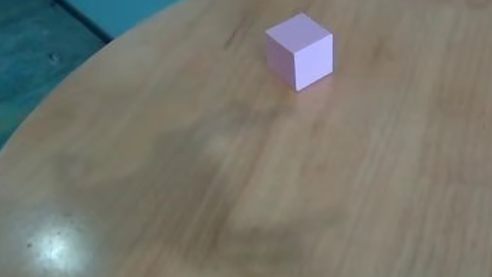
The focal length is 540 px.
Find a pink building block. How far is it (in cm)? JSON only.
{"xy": [300, 44], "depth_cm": 32.3}
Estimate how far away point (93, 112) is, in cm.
33.5
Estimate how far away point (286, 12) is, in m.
0.398
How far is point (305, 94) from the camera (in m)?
0.339
